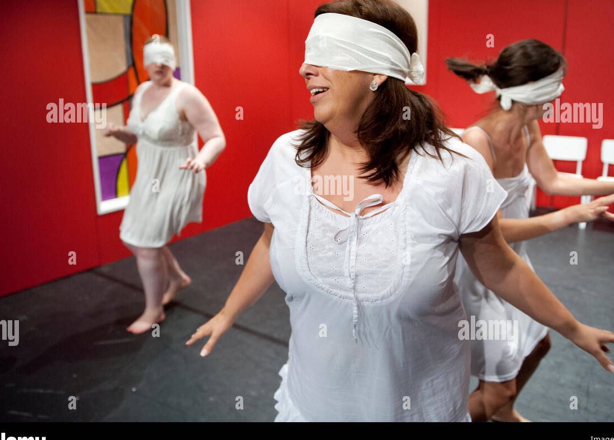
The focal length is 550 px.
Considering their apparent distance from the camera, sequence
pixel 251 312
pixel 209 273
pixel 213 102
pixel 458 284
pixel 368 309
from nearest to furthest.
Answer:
pixel 368 309 < pixel 458 284 < pixel 251 312 < pixel 209 273 < pixel 213 102

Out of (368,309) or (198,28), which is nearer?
(368,309)

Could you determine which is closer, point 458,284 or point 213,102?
point 458,284

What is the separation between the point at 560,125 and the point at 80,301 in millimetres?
5272

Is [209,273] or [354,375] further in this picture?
[209,273]

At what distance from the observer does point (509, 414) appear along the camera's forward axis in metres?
2.28

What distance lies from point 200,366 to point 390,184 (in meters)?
2.10

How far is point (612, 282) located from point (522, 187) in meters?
2.52

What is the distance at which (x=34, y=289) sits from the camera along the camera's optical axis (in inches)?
159

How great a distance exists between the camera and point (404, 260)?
3.90 feet

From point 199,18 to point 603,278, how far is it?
161 inches

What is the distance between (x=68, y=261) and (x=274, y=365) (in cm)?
215

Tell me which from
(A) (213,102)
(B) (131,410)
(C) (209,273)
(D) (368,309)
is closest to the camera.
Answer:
(D) (368,309)

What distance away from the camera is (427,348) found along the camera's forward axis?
51.4 inches

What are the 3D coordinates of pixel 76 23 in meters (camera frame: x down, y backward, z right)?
(-1.43, -4.01, -1.68)

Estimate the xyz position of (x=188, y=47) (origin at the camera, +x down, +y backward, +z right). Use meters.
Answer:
(-1.56, -4.95, -1.07)

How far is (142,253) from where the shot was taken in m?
3.31

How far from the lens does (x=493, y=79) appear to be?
2.14 meters

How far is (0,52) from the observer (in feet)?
11.9

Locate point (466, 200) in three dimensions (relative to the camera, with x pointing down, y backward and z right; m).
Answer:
(-0.04, -1.22, 0.36)

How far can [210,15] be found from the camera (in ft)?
16.6

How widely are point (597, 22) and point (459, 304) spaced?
5512mm

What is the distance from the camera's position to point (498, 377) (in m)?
1.98
